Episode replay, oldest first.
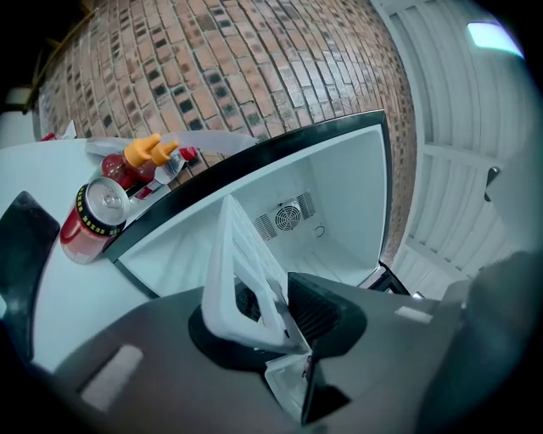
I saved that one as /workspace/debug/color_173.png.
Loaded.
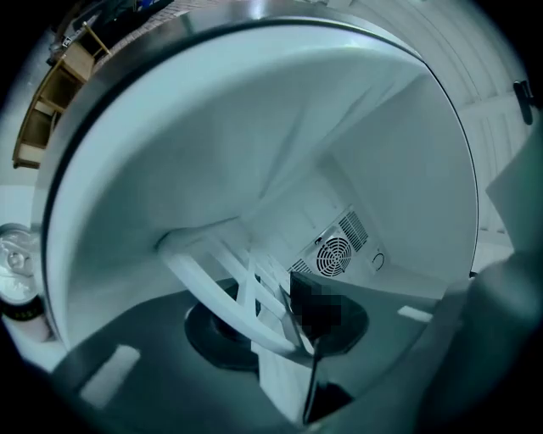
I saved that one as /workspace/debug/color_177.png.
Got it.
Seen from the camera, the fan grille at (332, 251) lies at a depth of 22.9 cm.
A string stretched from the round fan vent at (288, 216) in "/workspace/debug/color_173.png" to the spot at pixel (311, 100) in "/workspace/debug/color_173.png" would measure 45.1 cm.
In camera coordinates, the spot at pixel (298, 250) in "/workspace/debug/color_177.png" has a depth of 22.5 cm.
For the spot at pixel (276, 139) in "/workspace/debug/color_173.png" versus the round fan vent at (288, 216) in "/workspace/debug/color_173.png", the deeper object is the round fan vent at (288, 216) in "/workspace/debug/color_173.png".
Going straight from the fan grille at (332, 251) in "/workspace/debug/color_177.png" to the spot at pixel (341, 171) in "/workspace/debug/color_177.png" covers 16.1 cm.
